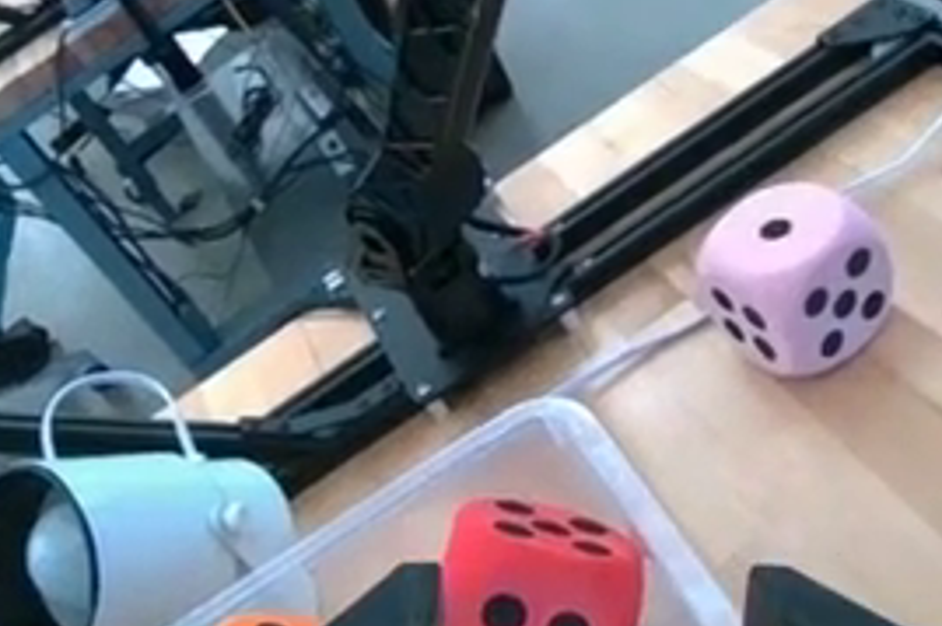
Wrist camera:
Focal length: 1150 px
Operator: To reach the pink die at (x=793, y=264), which way would the red die at (x=544, y=571) need to slide across the image, right or left? Answer in JSON.
Robot: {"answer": "right"}
Operator: Is the pink die at (x=793, y=264) narrow enough to fit in a gripper that opens to 4 centimetres? Answer in JSON.
Robot: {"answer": false}
Operator: Assuming the red die at (x=544, y=571) stays put, should the pink die at (x=793, y=264) be carried down or up in the picture to reach it? Answer in JSON.
Robot: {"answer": "down"}
